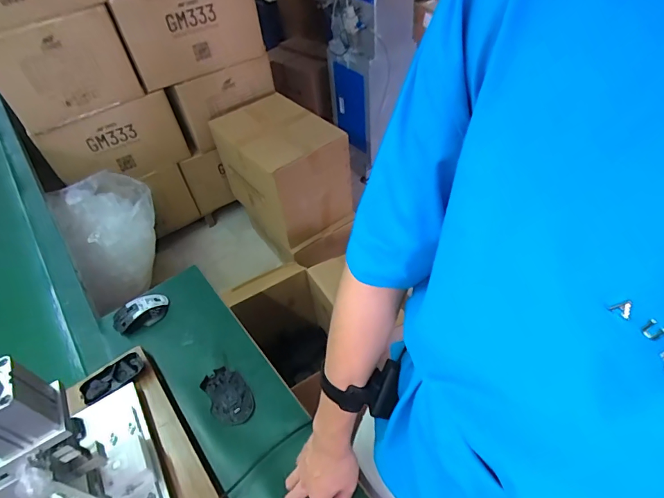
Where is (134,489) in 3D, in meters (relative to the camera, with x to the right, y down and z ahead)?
(-0.291, 0.355, 0.602)

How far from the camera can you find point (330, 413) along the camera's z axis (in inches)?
19.38

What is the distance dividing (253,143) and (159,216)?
656 millimetres

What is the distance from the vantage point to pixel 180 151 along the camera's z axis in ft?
5.839

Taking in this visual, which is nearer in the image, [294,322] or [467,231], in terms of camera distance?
[467,231]

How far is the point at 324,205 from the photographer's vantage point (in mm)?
1753

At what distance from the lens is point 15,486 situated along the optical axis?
45.4 cm

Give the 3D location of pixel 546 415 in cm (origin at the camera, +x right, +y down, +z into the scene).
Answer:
(14.2, 11.1, 27.1)

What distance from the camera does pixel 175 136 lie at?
1.716 m

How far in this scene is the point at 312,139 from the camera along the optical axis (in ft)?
5.069

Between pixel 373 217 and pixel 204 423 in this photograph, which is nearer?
pixel 373 217

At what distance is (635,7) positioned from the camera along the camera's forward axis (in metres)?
0.167

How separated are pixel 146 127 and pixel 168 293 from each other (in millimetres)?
997

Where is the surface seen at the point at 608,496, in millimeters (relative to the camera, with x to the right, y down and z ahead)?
(166, 148, 244)

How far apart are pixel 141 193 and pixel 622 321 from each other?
4.674 ft

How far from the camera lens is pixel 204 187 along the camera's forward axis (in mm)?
1948

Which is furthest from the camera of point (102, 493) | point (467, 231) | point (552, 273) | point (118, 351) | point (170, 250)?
point (170, 250)

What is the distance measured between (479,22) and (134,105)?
1.620 m

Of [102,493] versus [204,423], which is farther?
[204,423]

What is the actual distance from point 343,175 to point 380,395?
1328 mm

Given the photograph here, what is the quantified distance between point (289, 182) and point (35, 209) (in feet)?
2.716

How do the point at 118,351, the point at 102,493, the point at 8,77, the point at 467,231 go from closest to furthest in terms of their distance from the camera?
1. the point at 467,231
2. the point at 102,493
3. the point at 118,351
4. the point at 8,77

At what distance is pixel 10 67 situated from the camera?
1.258 m
